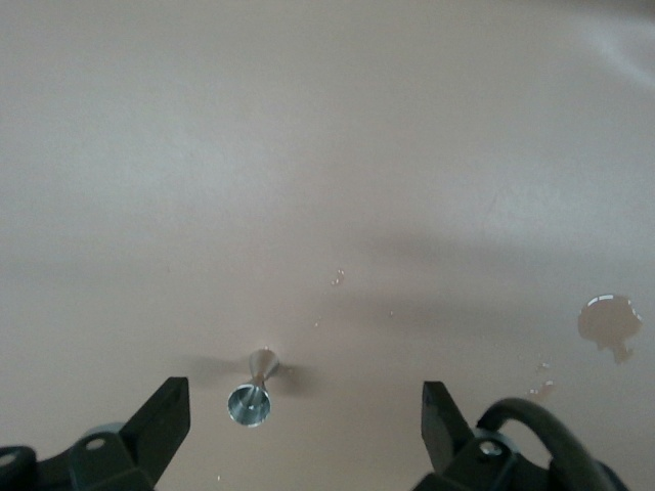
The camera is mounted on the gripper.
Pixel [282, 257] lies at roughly 52.9 centimetres from the camera.
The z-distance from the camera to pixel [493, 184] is 52.9 centimetres.
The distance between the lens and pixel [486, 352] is 55.6 centimetres.
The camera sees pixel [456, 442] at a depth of 11.5 centimetres.
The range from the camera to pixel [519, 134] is 52.2 centimetres.
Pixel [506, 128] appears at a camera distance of 52.0 centimetres.
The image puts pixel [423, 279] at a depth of 54.0 centimetres.
